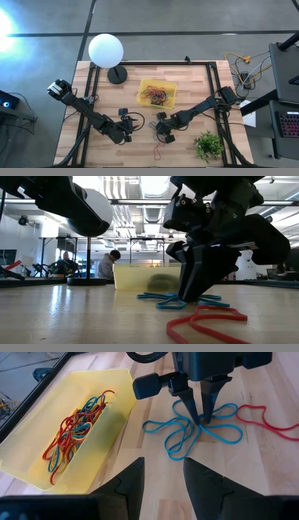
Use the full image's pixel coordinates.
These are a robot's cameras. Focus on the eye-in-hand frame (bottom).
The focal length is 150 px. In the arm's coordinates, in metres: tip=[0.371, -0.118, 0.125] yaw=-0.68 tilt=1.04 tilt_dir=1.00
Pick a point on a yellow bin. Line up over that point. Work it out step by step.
Yellow bin: at (28, 445)
Going straight down, the gripper lands at: (176, 506)
Error right in the image ≈ -0.293 m
Error up in the image ≈ 0.131 m
Image right, in the arm's axes = (cos(yaw), sin(yaw)) = (cos(-0.68), sin(-0.68)) = (0.778, -0.629)
Image up, in the arm's axes = (-sin(yaw), cos(yaw)) = (0.629, 0.778)
Move = error right * image right + error up * image up = -0.293 * (0.778, -0.629) + 0.131 * (0.629, 0.778) = (-0.146, 0.286) m
Target = tip + move = (0.371, -0.118) + (-0.146, 0.286) = (0.225, 0.168) m
Length of the move = sqrt((-0.146)^2 + 0.286^2) = 0.321 m
Already lined up (within 0.02 m)? 0.321 >= 0.02, so no
